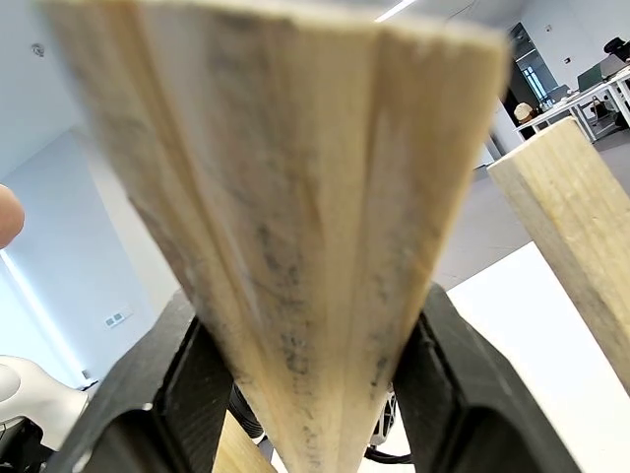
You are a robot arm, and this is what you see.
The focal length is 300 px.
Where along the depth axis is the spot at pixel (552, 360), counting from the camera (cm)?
32.9 centimetres

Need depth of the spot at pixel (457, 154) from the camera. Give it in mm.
40 millimetres

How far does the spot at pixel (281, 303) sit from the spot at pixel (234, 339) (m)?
0.016 metres

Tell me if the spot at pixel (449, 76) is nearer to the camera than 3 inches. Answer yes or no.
yes

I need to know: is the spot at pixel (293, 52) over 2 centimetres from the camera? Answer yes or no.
yes

